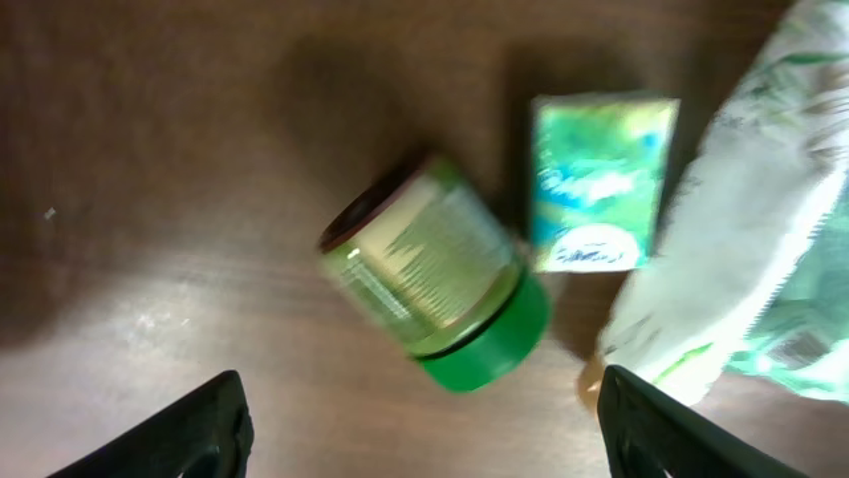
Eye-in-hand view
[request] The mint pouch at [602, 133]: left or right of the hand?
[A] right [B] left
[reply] A
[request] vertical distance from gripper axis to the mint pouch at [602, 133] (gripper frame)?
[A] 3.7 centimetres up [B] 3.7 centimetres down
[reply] A
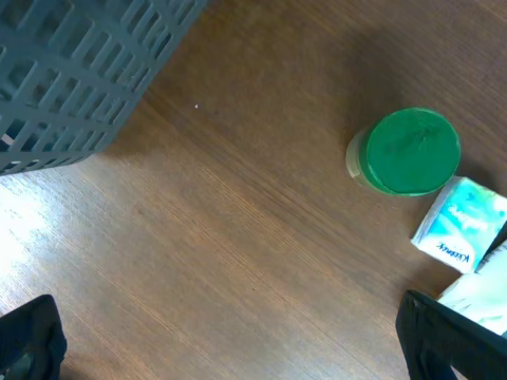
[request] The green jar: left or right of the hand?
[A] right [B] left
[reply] A
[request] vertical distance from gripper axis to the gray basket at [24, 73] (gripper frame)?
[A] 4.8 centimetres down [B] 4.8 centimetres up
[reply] B
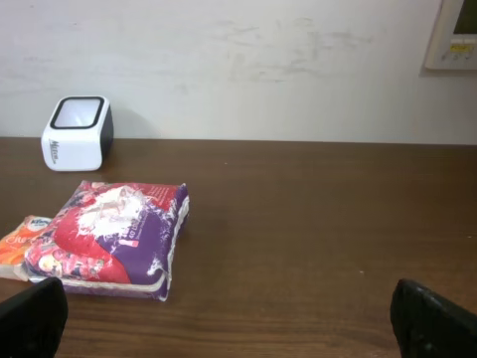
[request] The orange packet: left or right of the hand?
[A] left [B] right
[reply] A
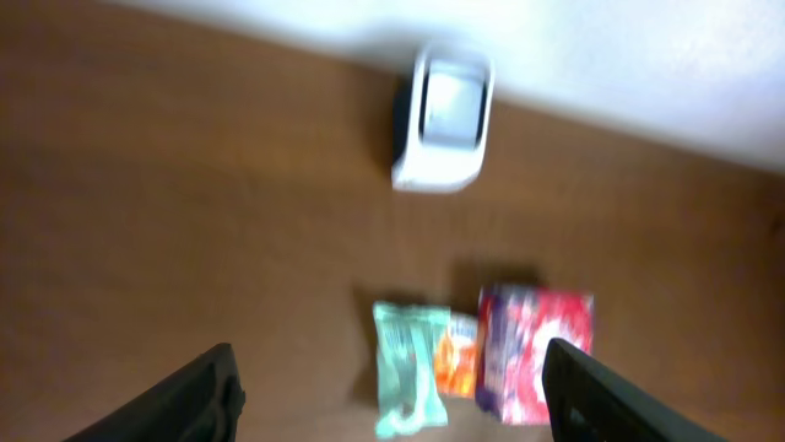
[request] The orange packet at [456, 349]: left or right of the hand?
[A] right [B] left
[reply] A
